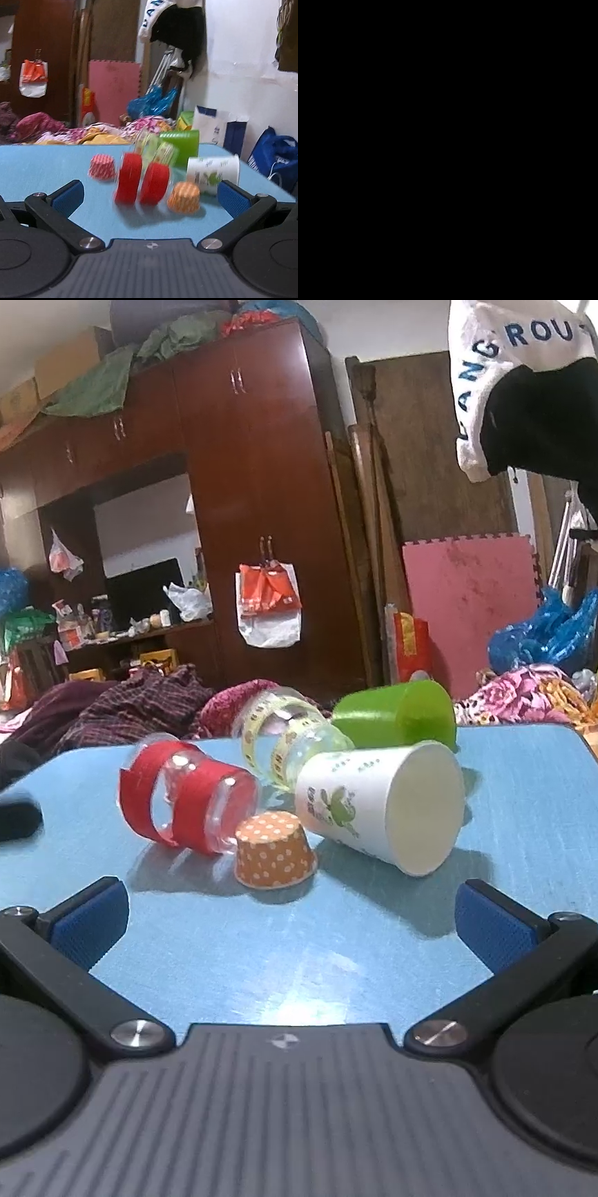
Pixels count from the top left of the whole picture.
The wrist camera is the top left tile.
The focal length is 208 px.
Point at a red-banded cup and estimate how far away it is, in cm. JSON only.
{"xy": [155, 184], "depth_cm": 25.6}
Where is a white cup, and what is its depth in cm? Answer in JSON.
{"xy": [214, 169], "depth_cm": 28.9}
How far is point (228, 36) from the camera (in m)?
1.052
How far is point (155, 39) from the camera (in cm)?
125.6
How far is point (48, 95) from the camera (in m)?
2.108
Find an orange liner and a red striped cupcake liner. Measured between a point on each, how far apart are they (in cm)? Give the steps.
Orange liner: at (184, 197), depth ~ 26.2 cm
Red striped cupcake liner: at (102, 167), depth ~ 32.3 cm
Difference across the image ~ 12.5 cm
Depth difference = 32.3 - 26.2 = 6.1 cm
Total distance = sqrt(difference across the image**2 + depth difference**2) = sqrt(12.5**2 + 6.1**2) = 13.9 cm
